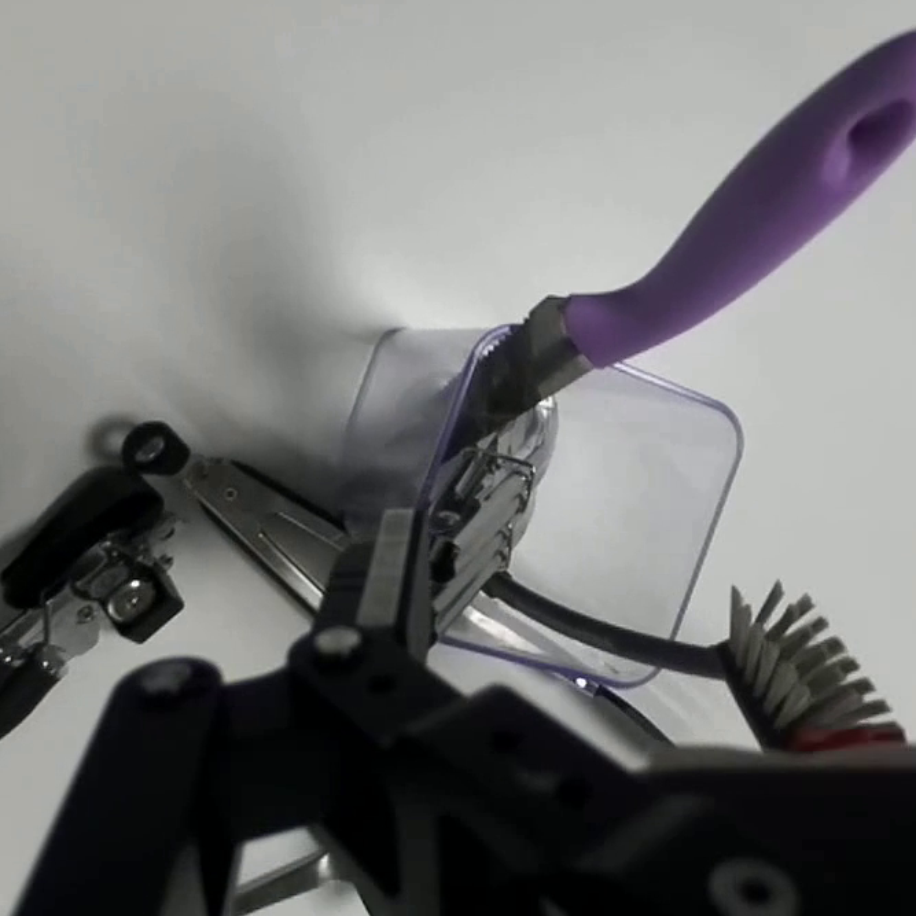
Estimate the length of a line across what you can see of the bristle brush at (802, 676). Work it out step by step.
Physical size ≈ 3.7 cm
Edges: (744, 718), (845, 646)
Size in pixels = √((845 − 744)² + (718 − 646)²) = 124 px
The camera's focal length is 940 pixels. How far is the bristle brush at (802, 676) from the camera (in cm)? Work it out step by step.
Depth = focal length × physical size / size in pixels = 940 × 3.7 / 124 = 28.0 cm
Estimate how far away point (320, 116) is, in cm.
42.4
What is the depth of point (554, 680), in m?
0.498
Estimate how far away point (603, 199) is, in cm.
47.3
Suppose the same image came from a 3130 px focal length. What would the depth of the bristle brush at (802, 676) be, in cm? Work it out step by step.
Depth = focal length × physical size / size in pixels = 3130 × 3.7 / 124 = 93.4 cm
